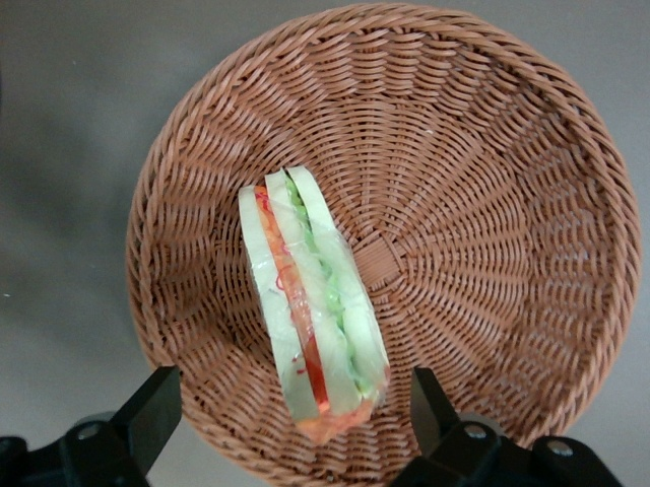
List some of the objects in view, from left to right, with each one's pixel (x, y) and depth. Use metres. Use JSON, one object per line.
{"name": "wrapped sandwich", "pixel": [329, 352], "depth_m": 0.169}
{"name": "brown wicker basket", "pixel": [486, 209], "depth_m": 0.257}

